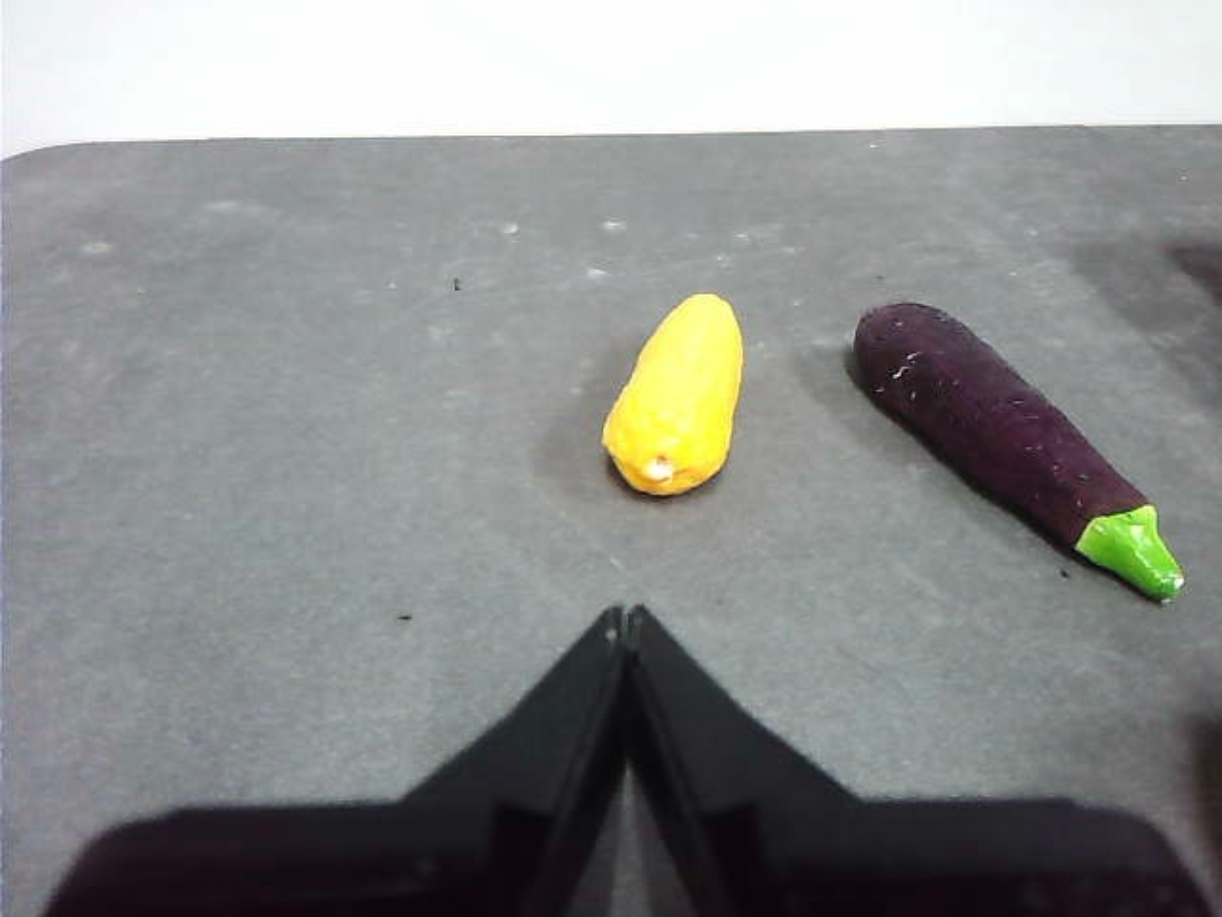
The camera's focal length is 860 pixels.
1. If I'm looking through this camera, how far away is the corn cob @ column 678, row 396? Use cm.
30.7 cm
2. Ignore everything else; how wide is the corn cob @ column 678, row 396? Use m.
0.043 m
